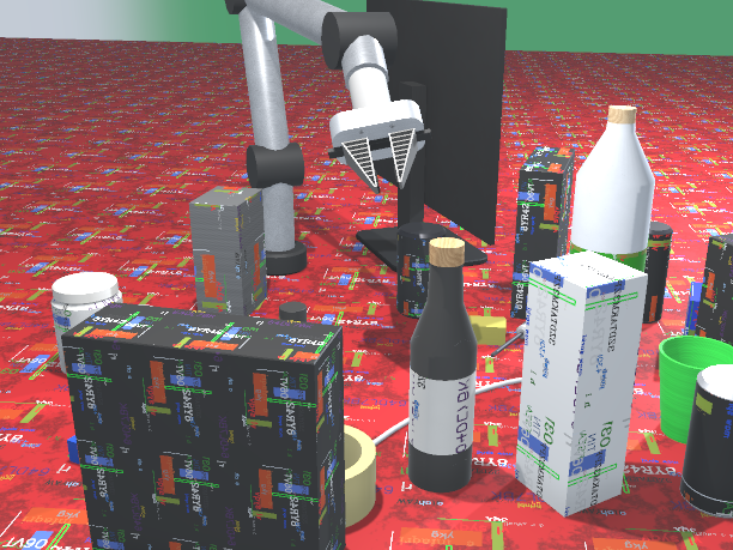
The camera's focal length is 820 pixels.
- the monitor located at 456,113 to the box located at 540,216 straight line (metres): 0.230
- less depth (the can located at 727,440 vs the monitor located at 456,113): can
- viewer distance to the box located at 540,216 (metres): 1.064
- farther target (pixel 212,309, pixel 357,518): pixel 212,309
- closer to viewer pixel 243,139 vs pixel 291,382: pixel 291,382
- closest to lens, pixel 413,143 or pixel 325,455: pixel 325,455
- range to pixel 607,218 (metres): 0.891
